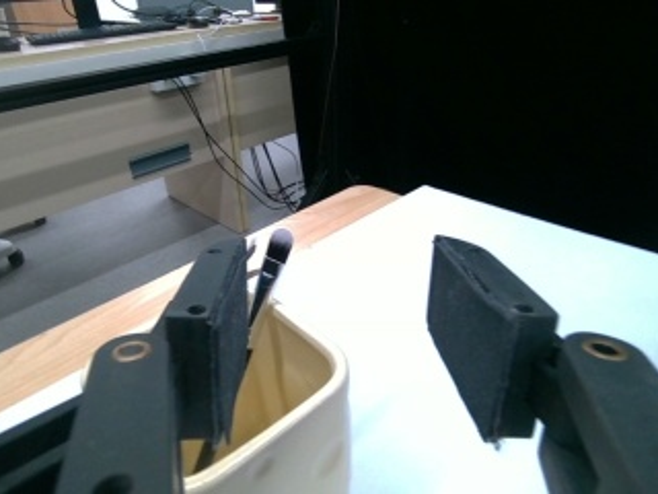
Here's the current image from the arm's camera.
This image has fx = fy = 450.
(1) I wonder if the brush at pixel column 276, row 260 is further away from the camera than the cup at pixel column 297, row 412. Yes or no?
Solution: yes
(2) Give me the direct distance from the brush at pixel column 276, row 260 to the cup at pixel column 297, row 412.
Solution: around 6.6 cm
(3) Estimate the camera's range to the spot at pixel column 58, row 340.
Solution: around 36.3 cm
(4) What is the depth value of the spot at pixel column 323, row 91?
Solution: around 136.0 cm
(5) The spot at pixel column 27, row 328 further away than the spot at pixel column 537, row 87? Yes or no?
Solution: yes
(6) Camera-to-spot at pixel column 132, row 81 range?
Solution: around 94.5 cm
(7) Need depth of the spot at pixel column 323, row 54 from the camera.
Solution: around 129.5 cm
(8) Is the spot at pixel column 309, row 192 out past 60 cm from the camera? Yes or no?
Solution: yes
